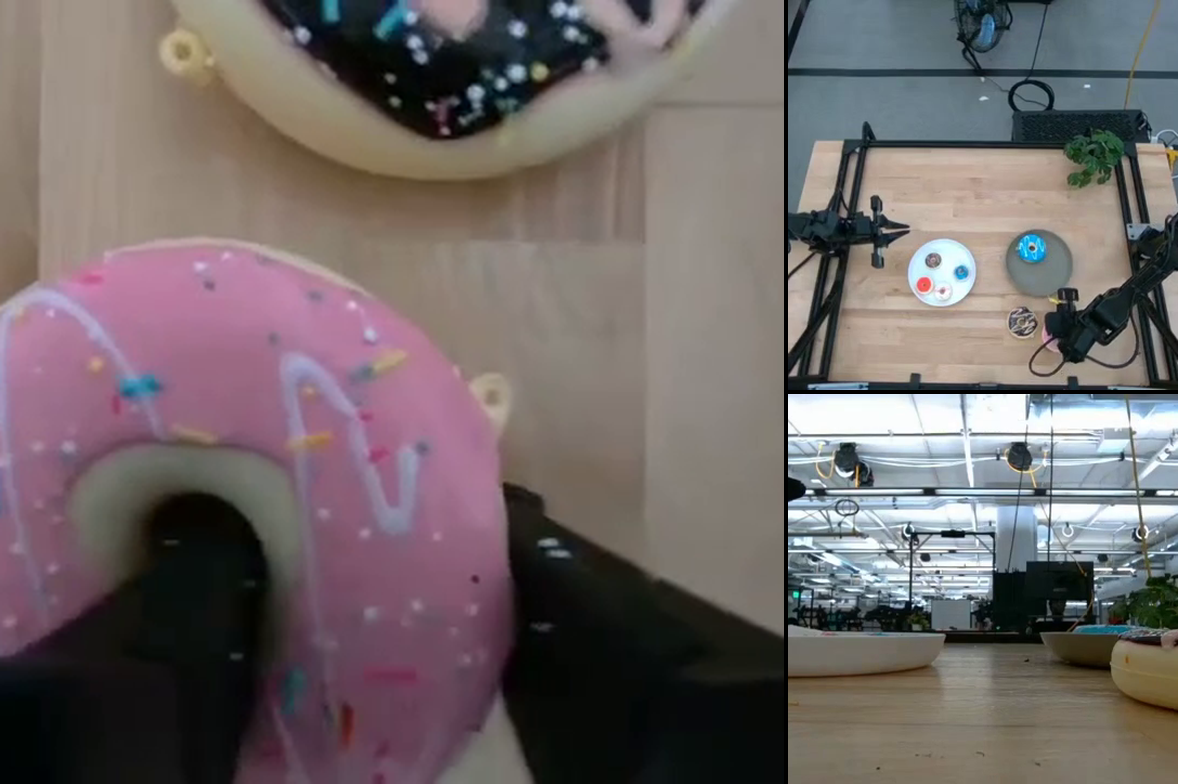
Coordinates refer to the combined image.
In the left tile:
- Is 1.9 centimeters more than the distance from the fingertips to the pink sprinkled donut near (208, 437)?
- no
